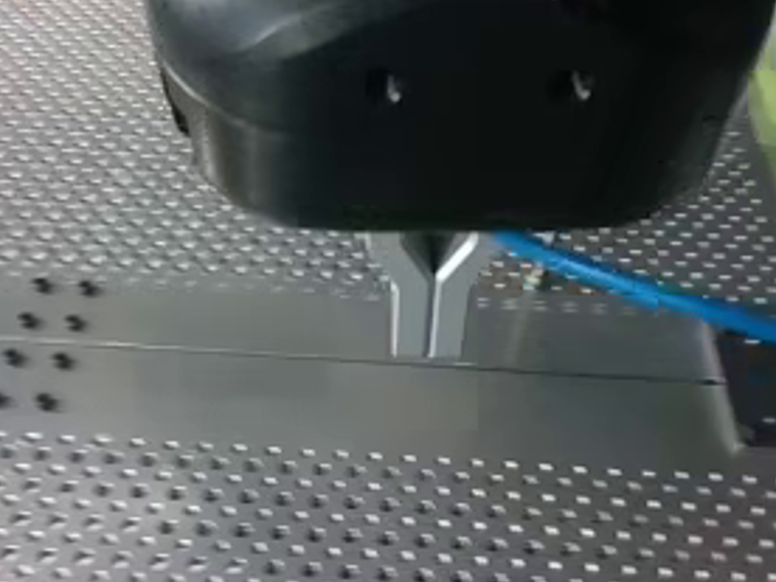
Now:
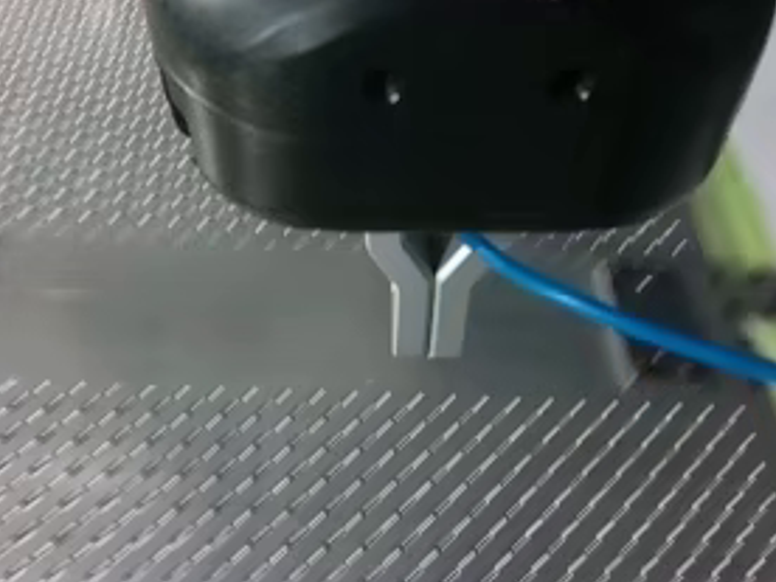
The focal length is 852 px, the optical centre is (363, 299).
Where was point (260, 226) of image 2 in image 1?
[351, 279]
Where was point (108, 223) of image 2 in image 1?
[209, 271]
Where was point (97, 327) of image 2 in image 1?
[190, 380]
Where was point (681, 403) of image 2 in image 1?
out of view
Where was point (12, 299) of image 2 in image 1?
[111, 349]
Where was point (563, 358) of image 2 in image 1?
[662, 426]
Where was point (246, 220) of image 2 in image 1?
[337, 273]
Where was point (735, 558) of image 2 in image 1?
out of view
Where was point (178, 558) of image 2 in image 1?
out of view
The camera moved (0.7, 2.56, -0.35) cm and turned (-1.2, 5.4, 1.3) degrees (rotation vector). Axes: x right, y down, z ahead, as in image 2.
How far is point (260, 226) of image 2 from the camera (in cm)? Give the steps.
Match in image 1: (351, 279)
Lens distortion: small
With the camera's turn undone = (351, 279) rotated by (1.2, -5.4, -1.3) degrees = (270, 262)
Disparity in y = 262 - 226 = 36 px
Pixels from centre = 262 - 299 = -37 px
Depth = (focal length * move down - pixels from centre * move ahead) / disparity = (852 * 2.56 - (-37) * (-0.35)) / 36 = (2181.12 - 12.95) / 36 = 2168.17 / 36 = 60.2 cm
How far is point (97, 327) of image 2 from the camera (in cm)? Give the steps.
Match in image 1: (190, 380)
Lens distortion: small
With the camera's turn undone = (190, 380) rotated by (1.2, -5.4, -1.3) degrees = (107, 369)
Disparity in y = 369 - 327 = 42 px
Pixels from centre = 369 - 299 = 70 px
Depth = (focal length * move down - pixels from centre * move ahead) / disparity = (852 * 2.56 - 70 * (-0.35)) / 42 = (2181.12 - (-24.5)) / 42 = 2205.62 / 42 = 52.5 cm
